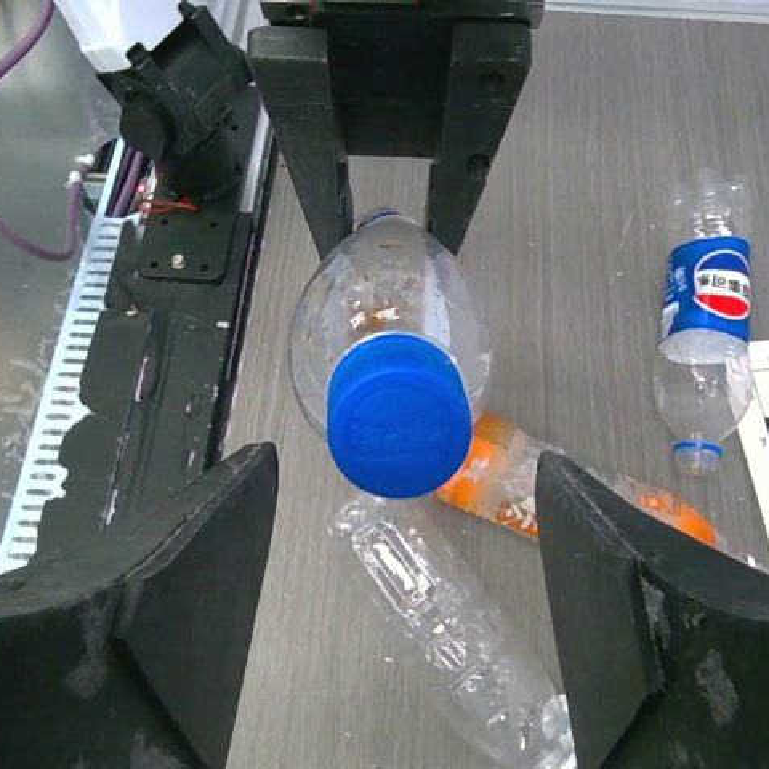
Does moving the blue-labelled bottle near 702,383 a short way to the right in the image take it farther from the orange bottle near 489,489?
yes

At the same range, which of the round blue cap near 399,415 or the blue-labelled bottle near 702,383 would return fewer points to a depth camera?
the round blue cap

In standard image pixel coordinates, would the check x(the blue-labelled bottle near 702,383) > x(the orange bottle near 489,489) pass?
yes

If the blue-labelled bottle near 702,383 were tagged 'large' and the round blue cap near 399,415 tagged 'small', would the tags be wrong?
no

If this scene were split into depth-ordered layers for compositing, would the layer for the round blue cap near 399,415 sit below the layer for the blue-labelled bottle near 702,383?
no

